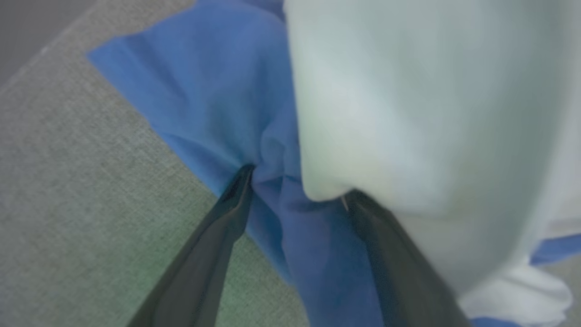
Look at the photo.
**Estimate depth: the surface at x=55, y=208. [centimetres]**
Approx. 9.1 centimetres

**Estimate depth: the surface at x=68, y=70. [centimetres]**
Approx. 9.4 centimetres

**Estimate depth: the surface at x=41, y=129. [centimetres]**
Approx. 8.9 centimetres

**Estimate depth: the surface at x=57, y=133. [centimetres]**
Approx. 9.2 centimetres

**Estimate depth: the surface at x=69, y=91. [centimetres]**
Approx. 9.4 centimetres

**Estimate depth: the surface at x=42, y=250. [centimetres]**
Approx. 8.8 centimetres

